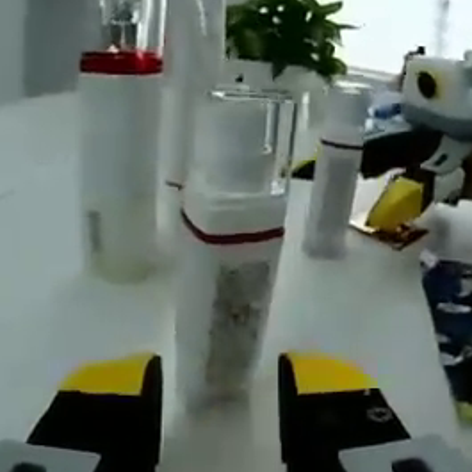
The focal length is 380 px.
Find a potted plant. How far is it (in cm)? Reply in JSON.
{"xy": [282, 34], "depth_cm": 84.9}
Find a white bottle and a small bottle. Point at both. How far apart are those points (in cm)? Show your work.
White bottle: pixel (118, 81), depth ≈ 18.2 cm
Small bottle: pixel (234, 214), depth ≈ 10.3 cm
Gap across the image ≈ 8.0 cm
Depth gap = 18.2 − 10.3 = 7.9 cm
Total distance = √(gap across the image² + depth gap²) = √(8.0² + 7.9²) = 11.2 cm
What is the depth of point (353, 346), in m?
0.171
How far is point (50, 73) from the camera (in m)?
3.312
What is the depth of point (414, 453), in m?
0.055
